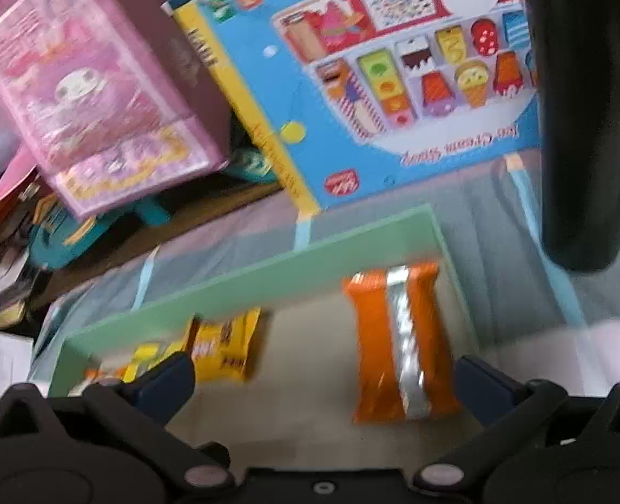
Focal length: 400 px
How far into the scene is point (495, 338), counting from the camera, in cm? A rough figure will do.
I'd say 23 cm.
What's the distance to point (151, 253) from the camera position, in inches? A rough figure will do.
19 in, roughly.
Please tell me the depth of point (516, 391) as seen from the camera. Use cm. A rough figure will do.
It's roughly 8 cm from the lens.
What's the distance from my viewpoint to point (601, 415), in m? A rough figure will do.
Roughly 0.06 m.
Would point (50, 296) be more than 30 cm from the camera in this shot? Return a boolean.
True
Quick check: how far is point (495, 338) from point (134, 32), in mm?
It's about 331 mm.
